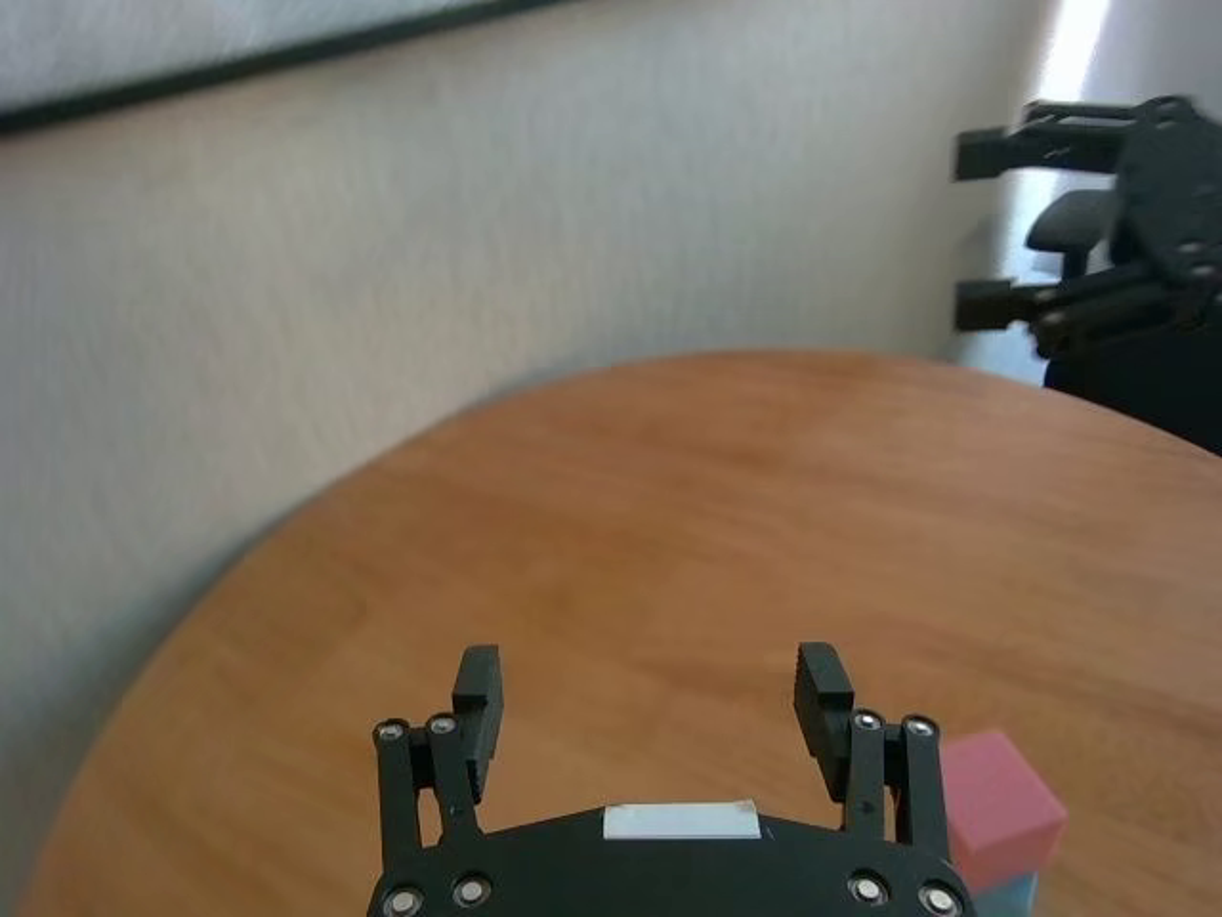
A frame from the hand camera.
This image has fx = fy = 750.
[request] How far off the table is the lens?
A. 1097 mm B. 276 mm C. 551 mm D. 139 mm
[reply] B. 276 mm
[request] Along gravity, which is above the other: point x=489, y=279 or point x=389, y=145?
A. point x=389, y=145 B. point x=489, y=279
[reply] A. point x=389, y=145
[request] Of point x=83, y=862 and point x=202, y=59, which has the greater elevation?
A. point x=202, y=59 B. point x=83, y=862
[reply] A. point x=202, y=59
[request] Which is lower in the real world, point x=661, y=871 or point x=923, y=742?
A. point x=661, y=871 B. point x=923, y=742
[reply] B. point x=923, y=742
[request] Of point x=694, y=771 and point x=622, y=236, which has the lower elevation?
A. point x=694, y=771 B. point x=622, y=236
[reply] A. point x=694, y=771
